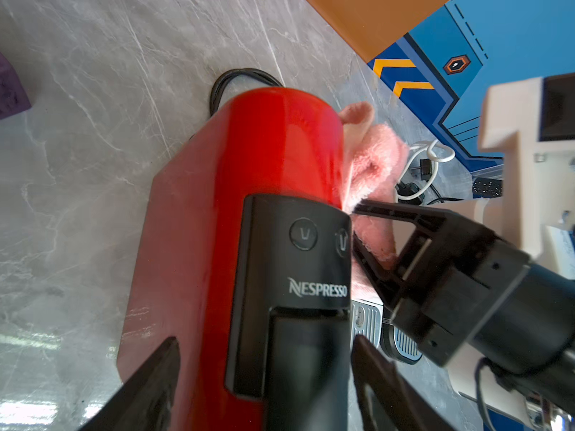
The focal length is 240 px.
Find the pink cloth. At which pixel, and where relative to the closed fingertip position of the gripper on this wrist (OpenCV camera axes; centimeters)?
[374,164], offset (6.5, -8.1, 7.1)

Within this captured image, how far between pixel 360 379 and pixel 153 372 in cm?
7.1

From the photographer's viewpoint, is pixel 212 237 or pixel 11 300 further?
pixel 11 300

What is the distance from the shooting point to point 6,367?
6.60 inches

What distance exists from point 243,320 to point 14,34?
31.6cm

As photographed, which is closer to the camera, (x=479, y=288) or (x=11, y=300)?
(x=479, y=288)

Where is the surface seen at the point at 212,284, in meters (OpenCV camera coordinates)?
(-0.033, 0.028, 0.101)

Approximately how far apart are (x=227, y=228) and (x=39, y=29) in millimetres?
288

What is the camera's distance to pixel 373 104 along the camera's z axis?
1.762ft

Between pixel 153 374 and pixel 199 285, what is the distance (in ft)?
0.133

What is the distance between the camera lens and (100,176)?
0.723ft

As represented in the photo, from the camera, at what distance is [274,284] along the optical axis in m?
0.093

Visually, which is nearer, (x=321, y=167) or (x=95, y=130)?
(x=321, y=167)

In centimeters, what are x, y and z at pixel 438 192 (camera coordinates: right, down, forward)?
(39.1, -5.8, 67.1)

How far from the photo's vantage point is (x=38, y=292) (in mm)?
183

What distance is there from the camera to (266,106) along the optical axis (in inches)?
4.56

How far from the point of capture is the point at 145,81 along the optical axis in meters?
0.258

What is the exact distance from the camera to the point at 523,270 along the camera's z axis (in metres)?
0.130
